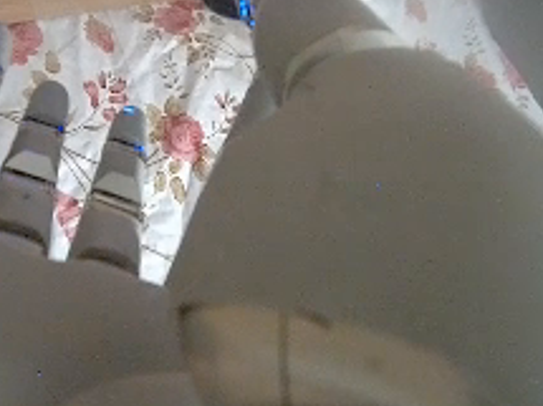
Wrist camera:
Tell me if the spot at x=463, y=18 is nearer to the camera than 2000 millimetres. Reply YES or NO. YES
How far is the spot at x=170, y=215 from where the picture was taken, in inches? Approximately 23.5 inches.
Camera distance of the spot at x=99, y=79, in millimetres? It's 592 millimetres away.
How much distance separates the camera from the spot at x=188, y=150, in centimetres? Estimated at 62.4 centimetres.
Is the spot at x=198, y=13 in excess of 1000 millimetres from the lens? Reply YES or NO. NO
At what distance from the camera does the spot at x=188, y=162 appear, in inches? Depth: 24.5 inches.
